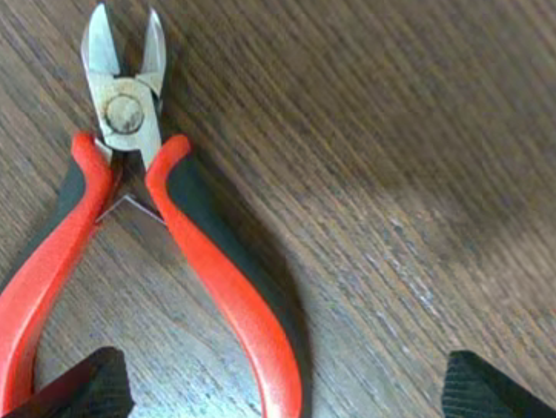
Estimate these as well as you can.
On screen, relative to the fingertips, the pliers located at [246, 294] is higher.
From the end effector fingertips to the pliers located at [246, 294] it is 2 centimeters.
